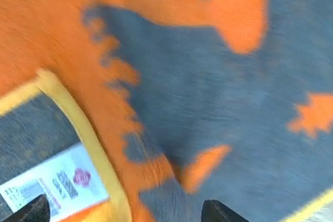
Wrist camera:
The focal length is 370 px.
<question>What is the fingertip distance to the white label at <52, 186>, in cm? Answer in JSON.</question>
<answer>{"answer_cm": 5.7}</answer>
